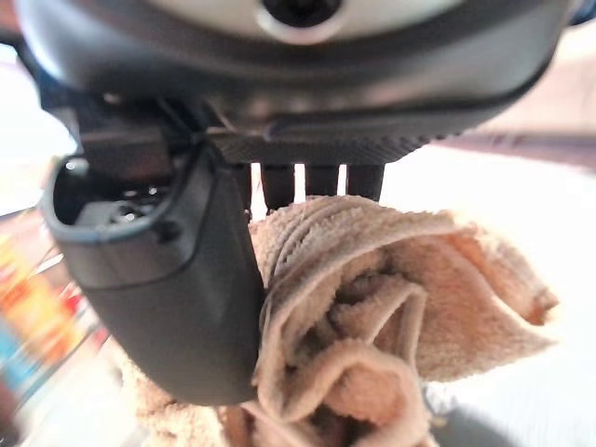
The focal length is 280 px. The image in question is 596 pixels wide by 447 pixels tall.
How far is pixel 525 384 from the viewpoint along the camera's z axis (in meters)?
0.140

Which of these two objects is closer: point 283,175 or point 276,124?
point 276,124

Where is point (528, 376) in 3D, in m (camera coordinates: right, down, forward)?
(0.118, 0.073, 0.142)

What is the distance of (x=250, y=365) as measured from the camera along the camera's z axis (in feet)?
0.233

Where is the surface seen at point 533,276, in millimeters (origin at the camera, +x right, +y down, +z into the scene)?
(59, 11, 70)

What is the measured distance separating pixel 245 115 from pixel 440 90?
0.035m

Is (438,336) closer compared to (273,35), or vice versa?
(273,35)

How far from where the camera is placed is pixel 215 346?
6.5cm

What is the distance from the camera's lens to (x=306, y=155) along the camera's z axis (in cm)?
7.9

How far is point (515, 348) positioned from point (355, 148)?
0.212 feet

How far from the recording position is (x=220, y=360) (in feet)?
0.220

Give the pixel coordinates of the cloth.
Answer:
[372, 317]

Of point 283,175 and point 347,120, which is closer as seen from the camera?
point 347,120

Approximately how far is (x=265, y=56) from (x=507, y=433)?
0.181m

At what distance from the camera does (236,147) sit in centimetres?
7.3

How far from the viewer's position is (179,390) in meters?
0.073

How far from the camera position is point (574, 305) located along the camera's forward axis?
0.155 metres

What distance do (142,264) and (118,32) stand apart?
0.036 metres
